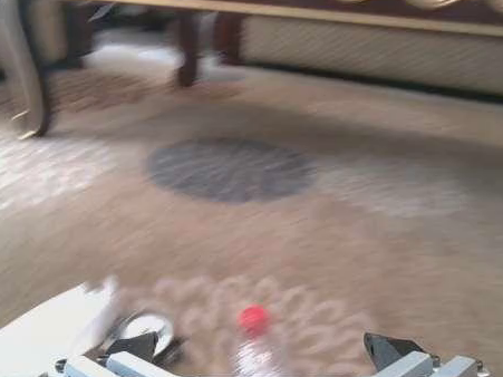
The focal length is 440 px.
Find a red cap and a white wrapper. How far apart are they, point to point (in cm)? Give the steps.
Red cap: pixel (252, 321), depth ≈ 47.5 cm
White wrapper: pixel (23, 345), depth ≈ 46.3 cm
Difference across the image ≈ 24.6 cm
Depth difference = 47.5 − 46.3 = 1.2 cm
Total distance = √(difference across the image² + depth difference²) = √(24.6² + 1.2²) = 24.6 cm
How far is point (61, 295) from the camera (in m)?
0.533
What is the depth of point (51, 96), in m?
1.005
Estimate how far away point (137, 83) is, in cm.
153.0
